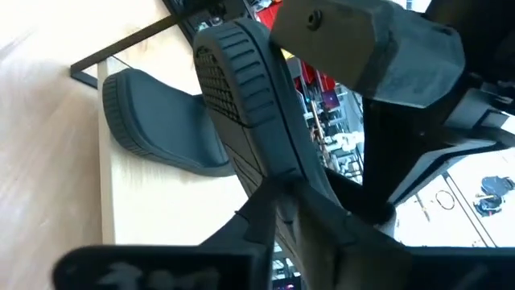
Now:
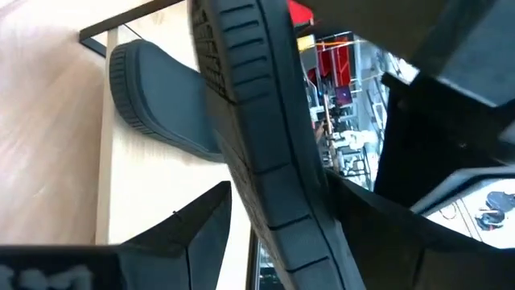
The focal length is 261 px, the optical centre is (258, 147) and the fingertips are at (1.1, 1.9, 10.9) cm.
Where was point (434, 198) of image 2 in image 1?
[410, 180]
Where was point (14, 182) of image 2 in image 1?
[21, 214]
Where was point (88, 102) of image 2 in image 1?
[84, 132]
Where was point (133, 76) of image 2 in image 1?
[126, 103]
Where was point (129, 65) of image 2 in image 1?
[121, 93]
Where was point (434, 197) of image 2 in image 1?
[411, 179]
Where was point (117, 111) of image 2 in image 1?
[113, 137]
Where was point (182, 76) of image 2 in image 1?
[172, 98]
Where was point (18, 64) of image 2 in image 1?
[15, 102]
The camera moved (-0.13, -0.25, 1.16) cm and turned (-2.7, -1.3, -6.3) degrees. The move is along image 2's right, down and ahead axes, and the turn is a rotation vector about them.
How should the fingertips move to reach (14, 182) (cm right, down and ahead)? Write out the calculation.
In image 1: (21, 214)
Lens distortion: small
Corrected for the turn = (21, 214) rotated by (2.7, 1.3, 6.3) degrees = (28, 175)
Shift in x = 28 - 14 = 14 px
Pixels from centre = 28 - 258 = -230 px
Depth = (focal length * move right - pixels from centre * move ahead) / shift = (261 * (-0.13) - (-230) * 1.16) / 14 = (-33.93 - (-266.8)) / 14 = 232.87 / 14 = 16.6 cm
Right of the camera ~ -15.7 cm
Down from the camera ~ 2.3 cm
Offset = (right, down, depth) - fingertips = (-15.7, 2.3, 16.6) - (1.1, 1.9, 10.9) = (-16.8, 0.4, 5.7) cm
Would the fingertips close on that exact spot? no
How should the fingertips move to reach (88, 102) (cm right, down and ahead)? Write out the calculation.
In image 1: (84, 132)
Lens distortion: small
Corrected for the turn = (84, 132) rotated by (2.7, 1.3, 6.3) degrees = (95, 101)
Shift in x = 95 - 88 = 7 px, too small to triangulate
Estimated depth ~ 23.0 cm
Right of the camera ~ -15.2 cm
Down from the camera ~ -4.0 cm
Offset = (right, down, depth) - fingertips = (-15.2, -4.0, 23.0) - (1.1, 1.9, 10.9) = (-16.3, -5.9, 12.1) cm
Would the fingertips close on that exact spot? no
